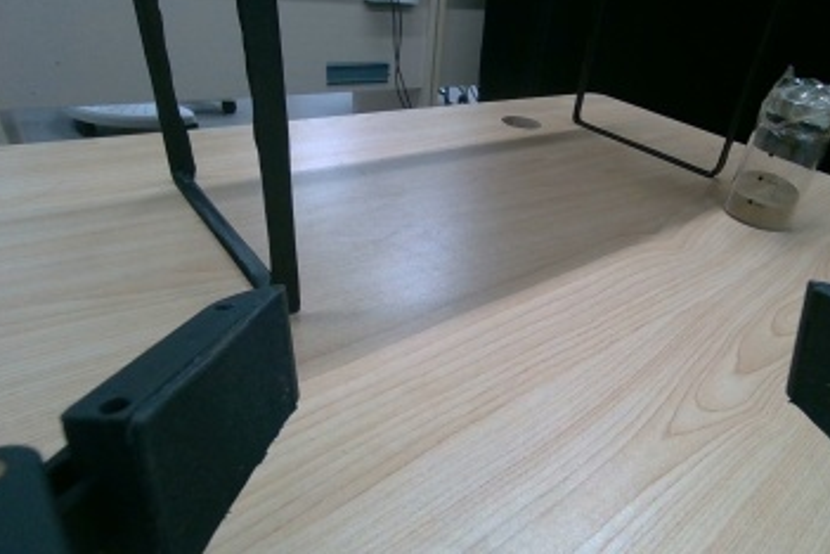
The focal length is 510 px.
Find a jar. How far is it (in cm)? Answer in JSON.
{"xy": [790, 138], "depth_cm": 47.2}
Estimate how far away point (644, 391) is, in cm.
26.8
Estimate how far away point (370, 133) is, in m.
0.582
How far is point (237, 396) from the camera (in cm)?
7.2
